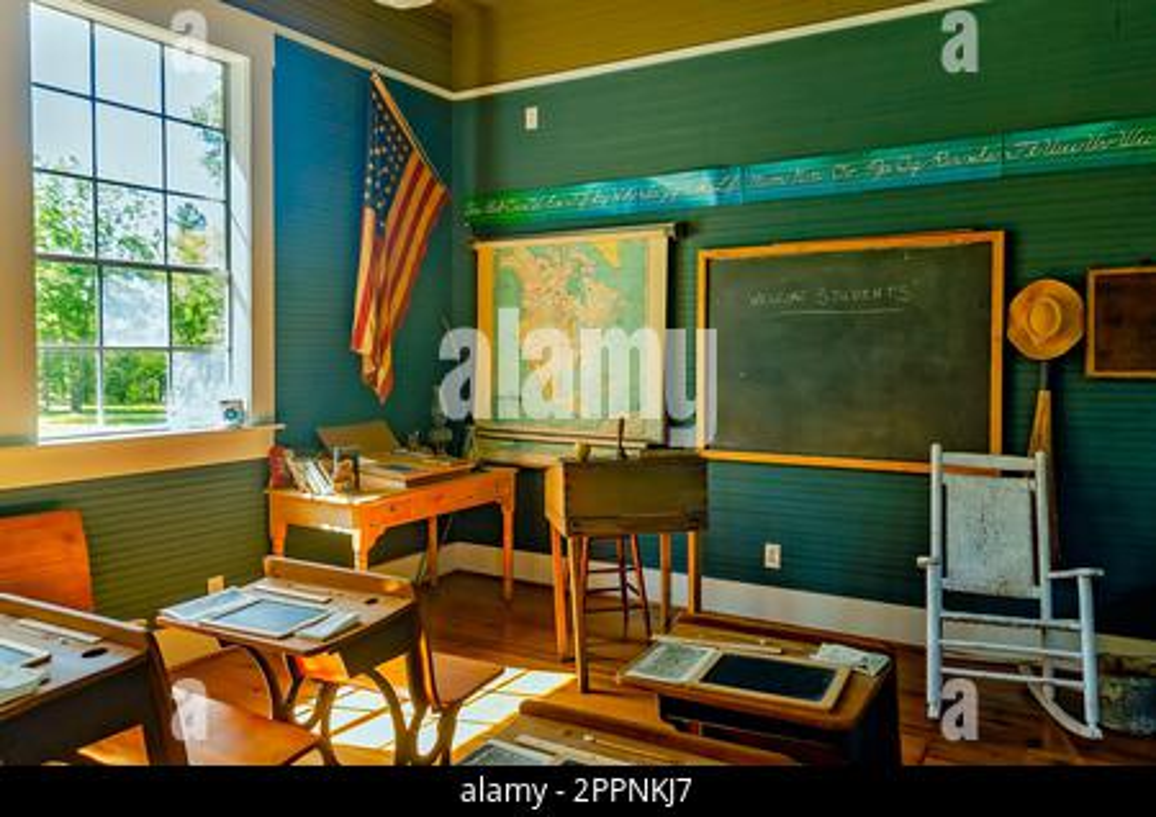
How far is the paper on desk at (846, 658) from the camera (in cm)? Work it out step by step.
Edges: (814, 652), (885, 667)
Actual size ≈ 19.2 cm
Size in the image = √((885 − 814)² + (667 − 652)²) = 73 px
Focal length ≈ 860 px
Distance from the camera = focal length × actual size / size in the image = 860 × 19.2 / 73 = 226.2 cm
